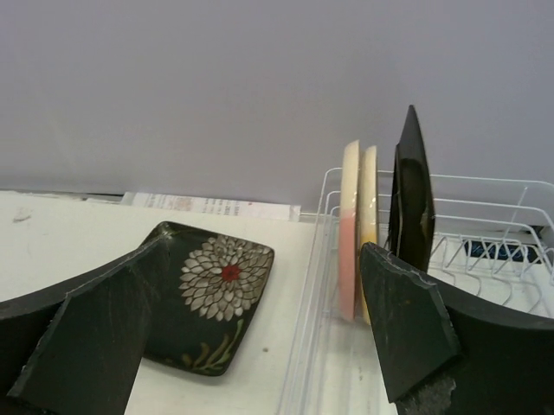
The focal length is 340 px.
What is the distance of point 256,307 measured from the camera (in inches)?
16.45

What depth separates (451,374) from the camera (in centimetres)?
7.4

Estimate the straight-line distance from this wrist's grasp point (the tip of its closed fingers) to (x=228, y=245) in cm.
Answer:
35.5

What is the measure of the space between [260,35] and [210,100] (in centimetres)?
11.6

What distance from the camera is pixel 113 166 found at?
59.1cm

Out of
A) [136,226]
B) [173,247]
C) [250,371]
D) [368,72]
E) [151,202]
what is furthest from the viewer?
[151,202]

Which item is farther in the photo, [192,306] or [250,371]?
[192,306]

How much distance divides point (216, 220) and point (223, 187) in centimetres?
6.7

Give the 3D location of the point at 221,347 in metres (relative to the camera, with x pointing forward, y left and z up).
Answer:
(0.391, 0.065, -0.157)

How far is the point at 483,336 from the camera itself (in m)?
0.062

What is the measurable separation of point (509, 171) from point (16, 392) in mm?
589

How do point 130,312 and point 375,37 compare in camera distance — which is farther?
point 375,37

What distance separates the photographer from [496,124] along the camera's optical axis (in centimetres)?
44.7

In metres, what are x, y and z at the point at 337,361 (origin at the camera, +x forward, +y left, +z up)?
(0.393, -0.070, -0.174)

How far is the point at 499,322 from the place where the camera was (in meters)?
0.064

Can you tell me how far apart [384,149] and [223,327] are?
13.19 inches

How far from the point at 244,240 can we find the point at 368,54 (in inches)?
11.57

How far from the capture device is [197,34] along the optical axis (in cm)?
41.5

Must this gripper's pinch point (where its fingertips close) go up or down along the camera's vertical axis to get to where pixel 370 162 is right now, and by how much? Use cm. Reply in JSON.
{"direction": "up", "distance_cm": 6.6}

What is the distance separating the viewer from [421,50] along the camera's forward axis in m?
0.396

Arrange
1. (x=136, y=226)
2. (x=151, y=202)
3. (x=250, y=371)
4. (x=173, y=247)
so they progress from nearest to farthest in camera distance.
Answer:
1. (x=250, y=371)
2. (x=173, y=247)
3. (x=136, y=226)
4. (x=151, y=202)

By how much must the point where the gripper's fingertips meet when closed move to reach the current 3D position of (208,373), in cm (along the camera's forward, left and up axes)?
(21.0, 6.7, -15.5)

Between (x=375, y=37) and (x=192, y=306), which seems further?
(x=192, y=306)

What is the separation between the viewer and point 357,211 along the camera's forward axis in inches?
12.24

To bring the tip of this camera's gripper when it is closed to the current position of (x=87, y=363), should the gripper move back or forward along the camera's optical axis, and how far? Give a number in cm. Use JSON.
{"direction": "back", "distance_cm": 6.1}

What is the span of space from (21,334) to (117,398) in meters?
0.052

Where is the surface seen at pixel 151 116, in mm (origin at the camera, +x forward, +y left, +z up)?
(509, 189, 146)
